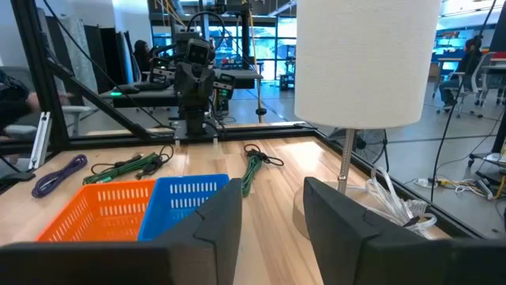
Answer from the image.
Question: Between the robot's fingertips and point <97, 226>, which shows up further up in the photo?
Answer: The robot's fingertips.

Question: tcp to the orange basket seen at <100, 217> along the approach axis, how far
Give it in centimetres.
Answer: 23.8 centimetres.

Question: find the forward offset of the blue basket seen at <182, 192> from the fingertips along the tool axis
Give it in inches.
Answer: 10.6 inches.

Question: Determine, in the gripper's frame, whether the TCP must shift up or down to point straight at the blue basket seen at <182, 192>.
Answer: Down.

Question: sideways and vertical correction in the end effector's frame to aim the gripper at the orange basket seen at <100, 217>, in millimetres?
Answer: 247 millimetres to the left / 192 millimetres down.

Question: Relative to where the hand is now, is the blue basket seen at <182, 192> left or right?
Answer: Left.

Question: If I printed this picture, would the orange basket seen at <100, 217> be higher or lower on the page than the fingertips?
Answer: Lower.

